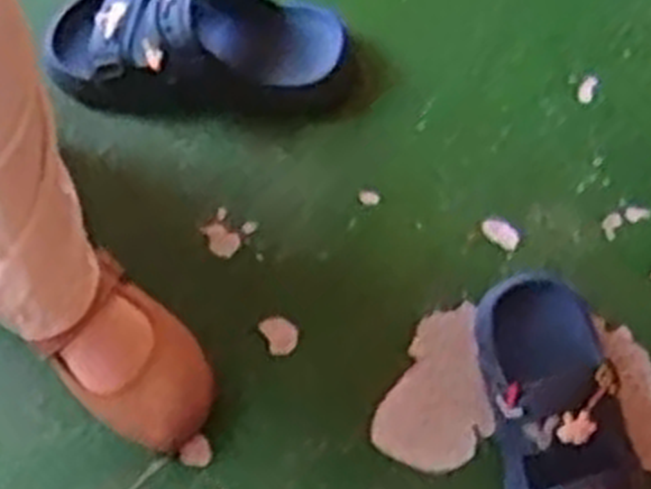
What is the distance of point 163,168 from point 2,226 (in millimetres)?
198

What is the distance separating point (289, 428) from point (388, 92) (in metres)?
0.297

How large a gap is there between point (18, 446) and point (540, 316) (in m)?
0.419

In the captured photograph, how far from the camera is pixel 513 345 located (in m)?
0.865

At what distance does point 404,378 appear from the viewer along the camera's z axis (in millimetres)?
890

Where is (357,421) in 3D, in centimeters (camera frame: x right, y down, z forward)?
(2.5, 13.8, 88.3)

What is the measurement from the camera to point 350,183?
956 millimetres

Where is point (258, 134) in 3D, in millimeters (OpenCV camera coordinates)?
(-54, -89, 943)

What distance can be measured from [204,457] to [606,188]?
391mm

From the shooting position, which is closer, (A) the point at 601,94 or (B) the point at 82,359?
(B) the point at 82,359

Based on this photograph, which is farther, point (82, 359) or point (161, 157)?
point (161, 157)

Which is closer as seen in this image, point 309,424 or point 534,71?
point 309,424

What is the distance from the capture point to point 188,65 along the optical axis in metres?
0.924

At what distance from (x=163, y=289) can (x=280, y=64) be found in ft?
0.713

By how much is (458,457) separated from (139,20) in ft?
1.402

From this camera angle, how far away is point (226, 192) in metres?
0.949

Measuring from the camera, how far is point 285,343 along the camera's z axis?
2.983 feet

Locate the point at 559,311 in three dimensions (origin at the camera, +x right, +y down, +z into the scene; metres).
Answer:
(0.179, 0.051, 0.859)

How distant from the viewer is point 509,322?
0.875 m

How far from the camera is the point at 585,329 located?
2.803ft

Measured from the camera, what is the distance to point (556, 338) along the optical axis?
2.773ft
